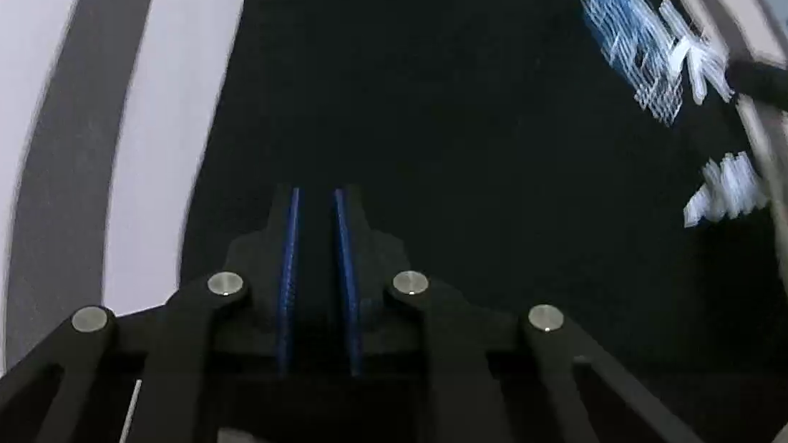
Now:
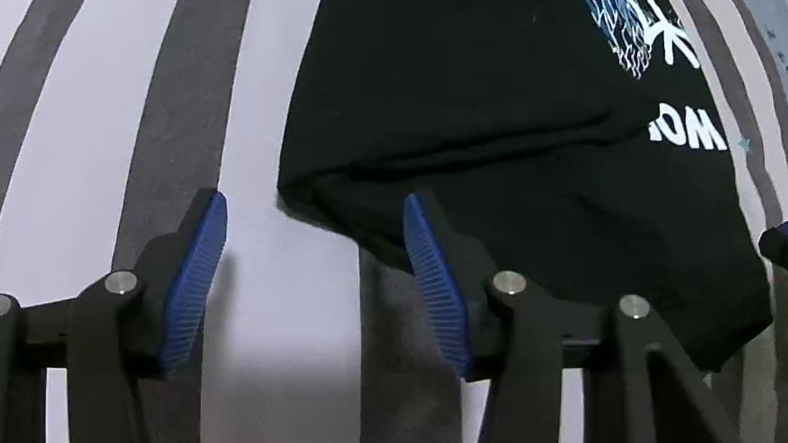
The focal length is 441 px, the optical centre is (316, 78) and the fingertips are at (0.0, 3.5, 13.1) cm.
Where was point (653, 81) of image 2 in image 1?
[683, 129]
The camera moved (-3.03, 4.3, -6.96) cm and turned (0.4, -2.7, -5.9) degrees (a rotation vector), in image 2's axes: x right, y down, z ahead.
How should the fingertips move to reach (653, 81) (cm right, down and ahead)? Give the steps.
Match in image 1: (683, 129)
Lens distortion: too large to triangulate
Estimated depth ≈ 21.7 cm
Right of the camera ≈ 21.3 cm
Down from the camera ≈ 0.2 cm
From the fingertips = (right, down, depth) - fingertips = (21.3, 0.2, 21.7) - (0.0, 3.5, 13.1) = (21.3, -3.3, 8.6) cm
Would closing now pinch that exact spot? no
